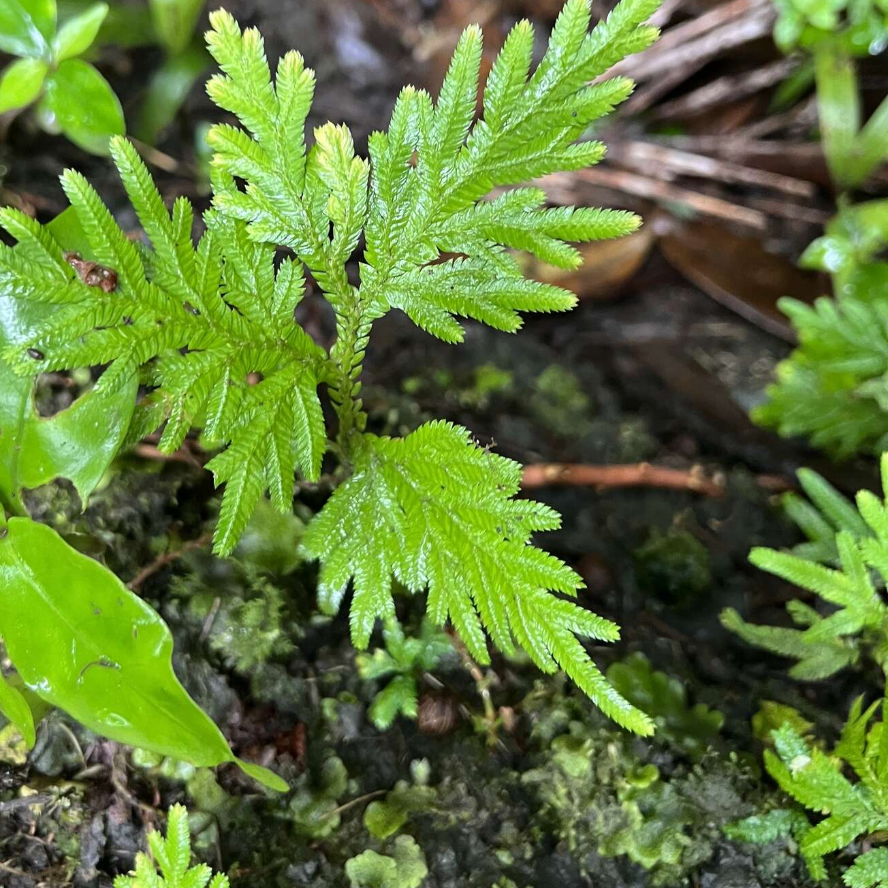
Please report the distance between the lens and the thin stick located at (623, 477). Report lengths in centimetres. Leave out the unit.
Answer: 22.6
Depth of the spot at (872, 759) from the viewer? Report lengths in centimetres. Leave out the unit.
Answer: 15.8
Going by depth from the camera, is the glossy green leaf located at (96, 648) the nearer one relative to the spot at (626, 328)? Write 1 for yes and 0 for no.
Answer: 1
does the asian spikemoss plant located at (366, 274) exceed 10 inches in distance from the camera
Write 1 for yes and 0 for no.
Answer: 0
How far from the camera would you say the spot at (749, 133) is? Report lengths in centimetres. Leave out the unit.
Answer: 29.8
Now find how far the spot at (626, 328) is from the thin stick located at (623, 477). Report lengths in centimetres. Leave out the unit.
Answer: 6.9
